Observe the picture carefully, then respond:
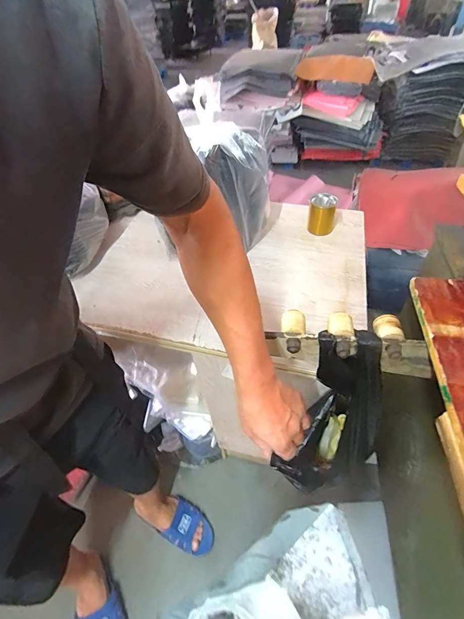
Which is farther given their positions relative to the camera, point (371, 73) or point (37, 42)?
point (371, 73)

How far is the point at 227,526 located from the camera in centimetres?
109.9

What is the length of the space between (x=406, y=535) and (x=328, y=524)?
1.741 feet

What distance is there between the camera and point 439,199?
1.376 m

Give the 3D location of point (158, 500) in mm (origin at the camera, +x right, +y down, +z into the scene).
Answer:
(-229, 590, 1074)

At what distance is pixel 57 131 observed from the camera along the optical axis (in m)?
0.167

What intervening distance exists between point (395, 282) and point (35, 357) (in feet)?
4.451

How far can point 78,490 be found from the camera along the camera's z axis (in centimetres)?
117.6

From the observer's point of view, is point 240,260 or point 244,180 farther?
point 244,180

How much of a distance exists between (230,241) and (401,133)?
2552 millimetres

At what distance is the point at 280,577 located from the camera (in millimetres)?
433

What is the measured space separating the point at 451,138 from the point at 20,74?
277.0cm

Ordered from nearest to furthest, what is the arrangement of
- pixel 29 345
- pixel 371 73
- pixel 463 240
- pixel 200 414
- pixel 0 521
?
pixel 29 345 < pixel 0 521 < pixel 463 240 < pixel 200 414 < pixel 371 73

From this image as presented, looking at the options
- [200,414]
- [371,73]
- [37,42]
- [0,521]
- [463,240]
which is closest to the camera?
[37,42]

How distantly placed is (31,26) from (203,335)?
53.9 cm

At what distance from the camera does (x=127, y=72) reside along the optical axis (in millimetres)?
180

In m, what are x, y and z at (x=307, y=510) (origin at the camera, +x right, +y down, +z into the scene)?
(0.095, 0.244, 0.417)

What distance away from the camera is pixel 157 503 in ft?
3.507

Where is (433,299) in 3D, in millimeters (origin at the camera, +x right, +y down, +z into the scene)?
(315, -19, 488)

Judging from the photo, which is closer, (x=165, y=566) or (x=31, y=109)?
(x=31, y=109)

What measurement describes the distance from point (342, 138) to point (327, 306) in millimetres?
2199

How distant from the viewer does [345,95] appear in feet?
6.840

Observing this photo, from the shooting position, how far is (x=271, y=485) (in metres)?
1.125
